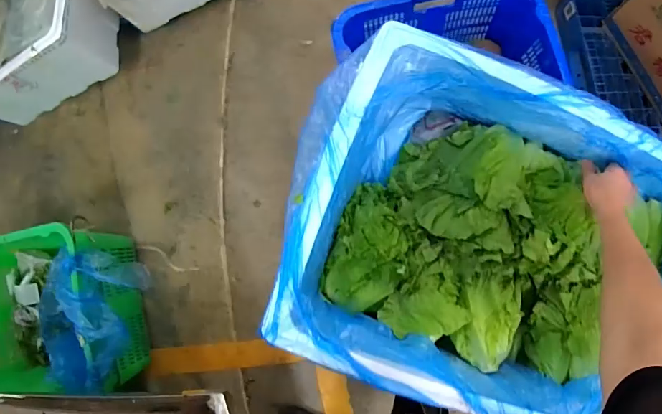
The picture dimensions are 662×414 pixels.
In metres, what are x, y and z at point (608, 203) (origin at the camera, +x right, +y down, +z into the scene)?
(0.355, -0.009, 0.489)

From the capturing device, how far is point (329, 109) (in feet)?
1.792

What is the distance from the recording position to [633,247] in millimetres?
410

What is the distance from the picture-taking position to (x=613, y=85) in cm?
99.5

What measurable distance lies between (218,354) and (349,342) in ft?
2.761

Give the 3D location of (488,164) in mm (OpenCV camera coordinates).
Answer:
(232, -65, 627)

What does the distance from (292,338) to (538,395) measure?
352 millimetres

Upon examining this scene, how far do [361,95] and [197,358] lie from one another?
3.400 feet

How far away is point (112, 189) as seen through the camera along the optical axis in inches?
52.82

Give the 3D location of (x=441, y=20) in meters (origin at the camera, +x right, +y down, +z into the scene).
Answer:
(0.244, -0.456, 0.982)

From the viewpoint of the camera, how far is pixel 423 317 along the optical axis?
0.644 metres

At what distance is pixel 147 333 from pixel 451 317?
41.02 inches

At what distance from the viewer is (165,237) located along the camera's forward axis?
1303mm

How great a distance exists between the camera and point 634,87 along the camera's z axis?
99.0 centimetres

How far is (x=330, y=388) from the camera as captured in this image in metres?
1.232

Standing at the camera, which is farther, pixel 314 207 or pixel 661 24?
pixel 661 24

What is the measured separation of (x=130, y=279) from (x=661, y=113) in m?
1.471

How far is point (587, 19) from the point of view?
101.7 centimetres

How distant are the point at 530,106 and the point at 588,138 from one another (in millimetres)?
98
